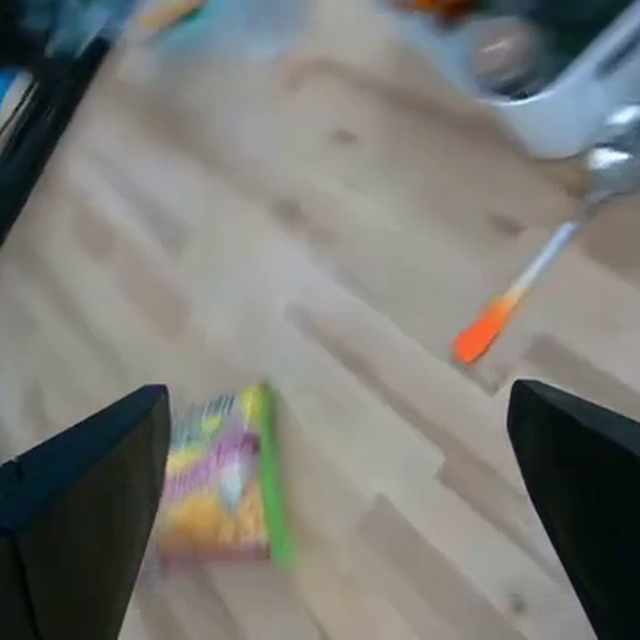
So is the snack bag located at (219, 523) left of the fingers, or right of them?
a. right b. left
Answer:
b
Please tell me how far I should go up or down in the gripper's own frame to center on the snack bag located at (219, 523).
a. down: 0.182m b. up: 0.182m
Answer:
a
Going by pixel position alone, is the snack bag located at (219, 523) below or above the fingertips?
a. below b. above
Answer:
a
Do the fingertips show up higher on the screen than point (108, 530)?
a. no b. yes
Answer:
b
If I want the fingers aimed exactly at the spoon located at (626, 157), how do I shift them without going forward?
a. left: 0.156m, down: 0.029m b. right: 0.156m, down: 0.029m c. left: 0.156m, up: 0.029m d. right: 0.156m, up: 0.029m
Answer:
d
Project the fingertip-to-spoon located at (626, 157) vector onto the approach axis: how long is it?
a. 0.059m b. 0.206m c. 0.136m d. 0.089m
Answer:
b
